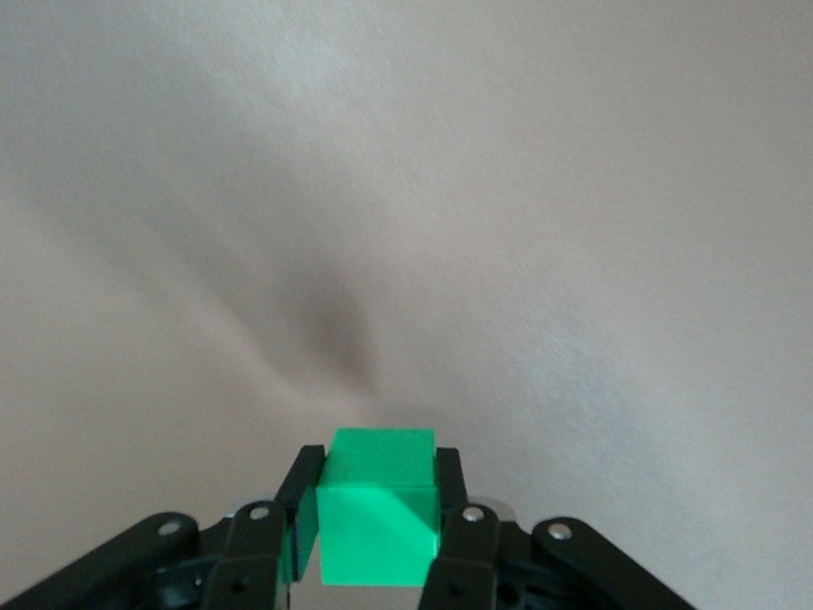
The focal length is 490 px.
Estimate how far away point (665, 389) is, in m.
0.229
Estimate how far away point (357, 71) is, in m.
0.197
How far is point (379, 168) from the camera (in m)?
0.205
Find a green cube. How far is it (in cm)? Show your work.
Position in the image: (379, 505)
Opposite edges: (378, 428), (378, 585)
Size in the image = 585 - 428 = 157 px
Actual size: about 4.7 cm
Depth = focal length * actual size / size in the image = 490 * 4.7 / 157 = 14.7 cm
